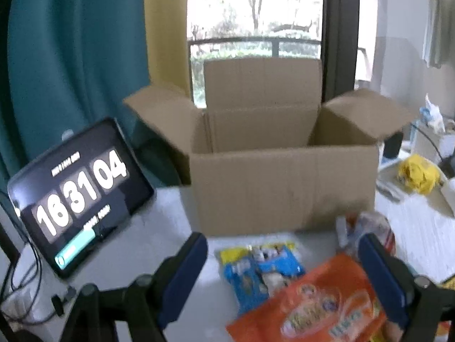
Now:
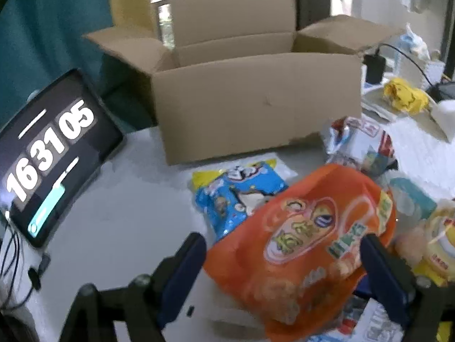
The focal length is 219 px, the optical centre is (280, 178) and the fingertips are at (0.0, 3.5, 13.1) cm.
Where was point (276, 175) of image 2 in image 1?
[294, 259]
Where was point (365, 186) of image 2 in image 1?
[366, 281]
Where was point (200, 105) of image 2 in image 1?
[232, 191]
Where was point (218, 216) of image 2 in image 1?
[243, 292]
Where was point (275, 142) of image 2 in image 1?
[295, 226]
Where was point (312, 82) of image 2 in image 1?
[333, 176]
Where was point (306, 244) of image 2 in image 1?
[314, 325]
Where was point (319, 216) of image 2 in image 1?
[326, 302]
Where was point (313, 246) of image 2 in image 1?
[319, 326]
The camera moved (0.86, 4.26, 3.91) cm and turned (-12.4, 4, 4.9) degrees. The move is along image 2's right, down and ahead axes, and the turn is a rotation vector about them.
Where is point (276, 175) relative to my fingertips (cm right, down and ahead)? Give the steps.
In image 1: (294, 259)
Lens distortion: too large to triangulate
Estimated depth ~ 22.7 cm
Right of the camera = (x - centre x) * depth / focal length = (276 - 280) * 22.7 / 219 = -0.4 cm
Down from the camera = (y - centre y) * depth / focal length = (175 - 178) * 22.7 / 219 = -0.3 cm
Offset = (right, down, depth) - fingertips = (-0.4, -0.3, 22.7) - (0.0, 3.5, 13.1) = (-0.4, -3.8, 9.6) cm
Between the fingers? no
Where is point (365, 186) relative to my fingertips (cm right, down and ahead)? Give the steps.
In image 1: (366, 281)
Lens distortion: too large to triangulate
Estimated depth ~ 15.8 cm
Right of the camera ~ 6.5 cm
Down from the camera ~ 0.6 cm
Offset = (right, down, depth) - fingertips = (6.5, 0.6, 15.8) - (0.0, 3.5, 13.1) = (6.5, -2.9, 2.7) cm
Between the fingers? no
